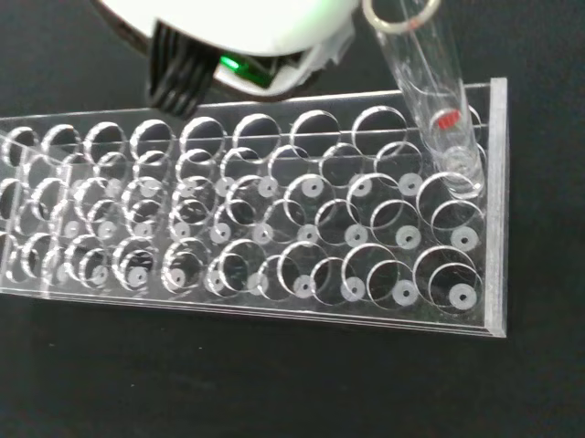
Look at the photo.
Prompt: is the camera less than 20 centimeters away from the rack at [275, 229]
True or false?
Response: False

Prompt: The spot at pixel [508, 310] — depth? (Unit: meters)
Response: Approximately 0.234 meters

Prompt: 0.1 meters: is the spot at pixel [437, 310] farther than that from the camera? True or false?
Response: True

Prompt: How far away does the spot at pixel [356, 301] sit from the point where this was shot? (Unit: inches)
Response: Approximately 10.1 inches

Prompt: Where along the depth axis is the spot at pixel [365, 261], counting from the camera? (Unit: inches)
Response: Approximately 10.2 inches

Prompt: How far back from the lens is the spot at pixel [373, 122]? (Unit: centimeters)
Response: Approximately 27.3 centimeters

